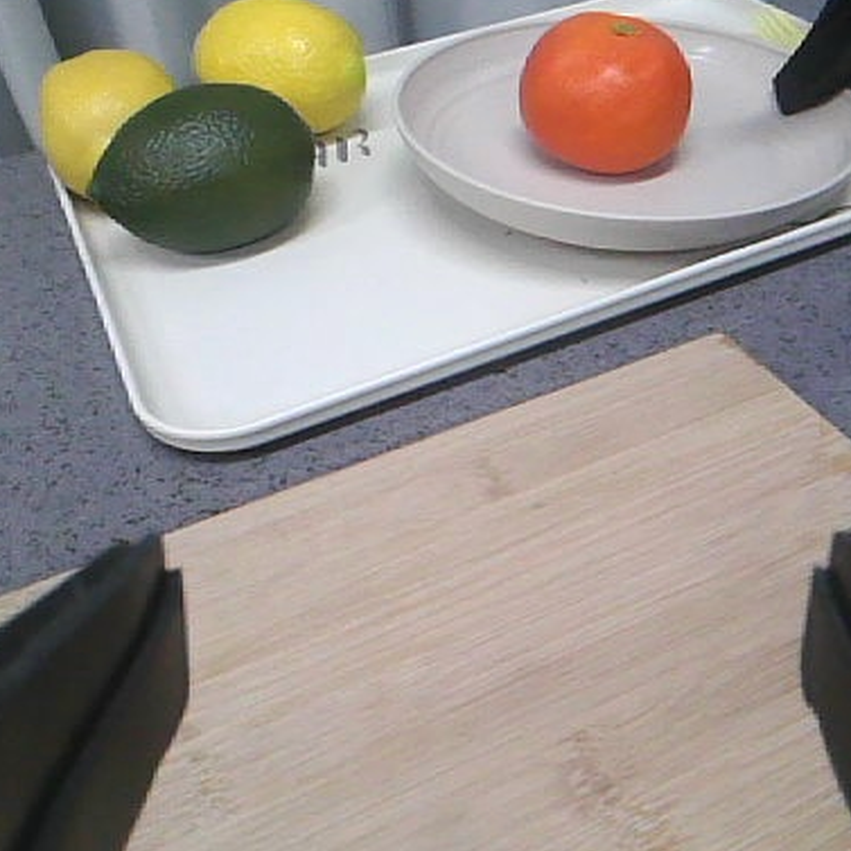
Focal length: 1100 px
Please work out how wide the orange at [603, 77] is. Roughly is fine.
7 centimetres
